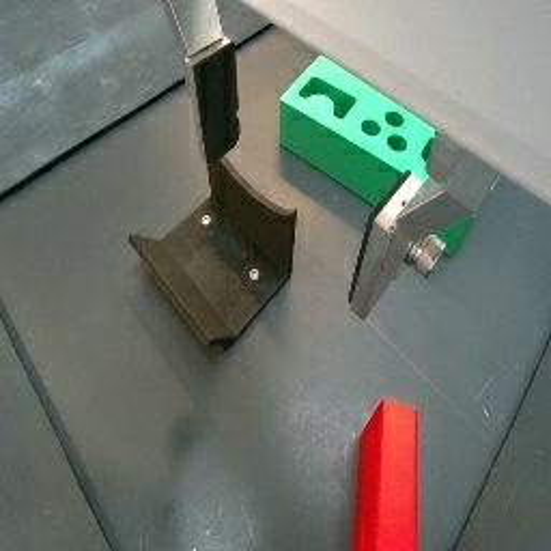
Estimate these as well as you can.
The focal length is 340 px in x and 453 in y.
Operator: Verify: the green board at (356, 136) has smaller depth from the camera than the spot at pixel (267, 465).
A: Yes
B: No
Robot: B
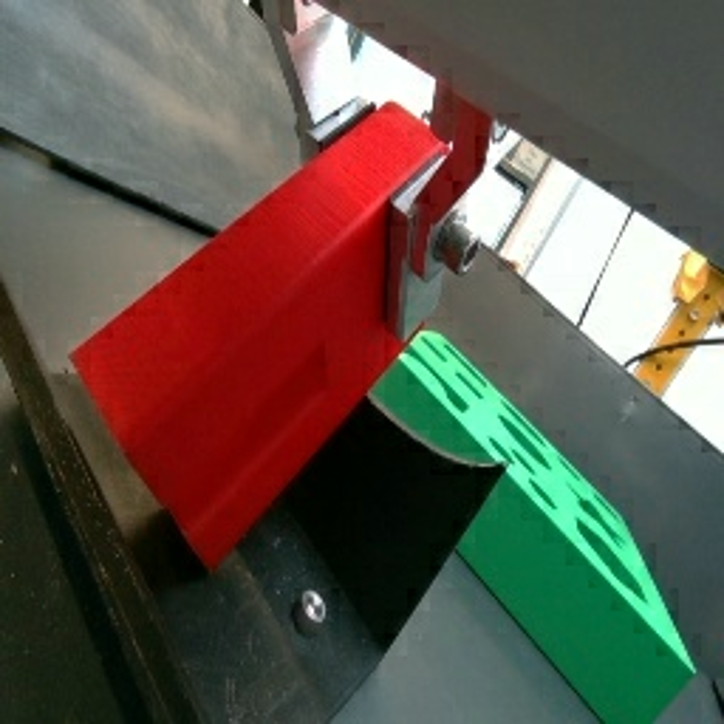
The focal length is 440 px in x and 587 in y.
Operator: Verify: the spot at pixel (702, 589) has smaller depth from the camera than the board at (558, 527).
A: No
B: Yes
Robot: A
